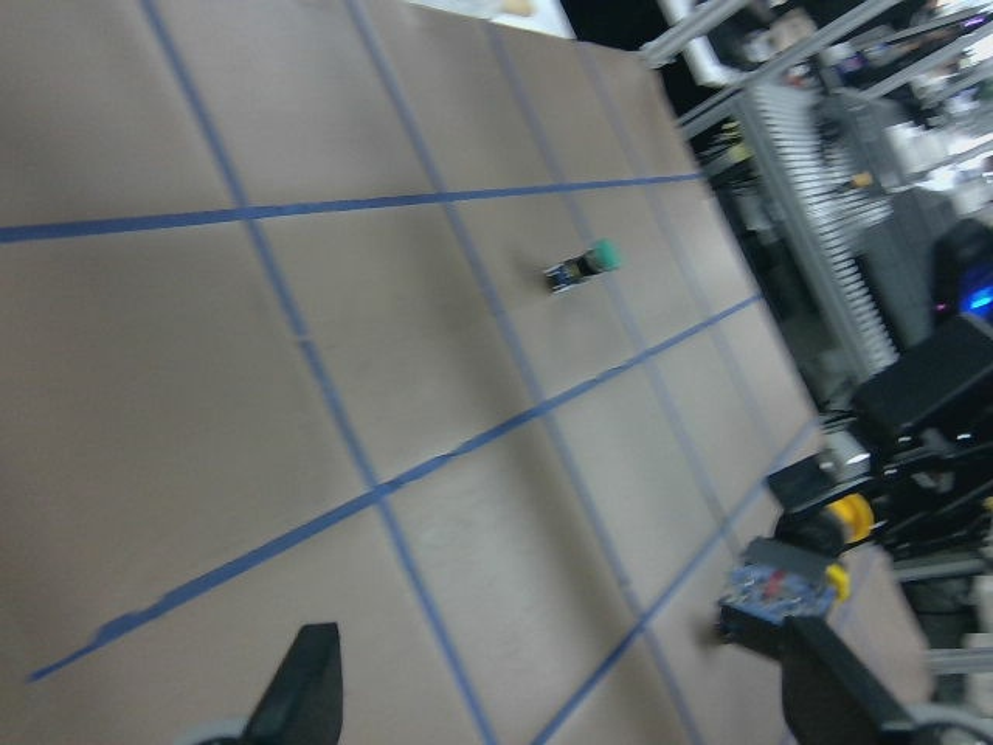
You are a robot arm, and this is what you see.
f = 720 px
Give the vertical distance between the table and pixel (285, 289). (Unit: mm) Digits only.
0
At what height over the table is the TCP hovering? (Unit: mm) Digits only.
329
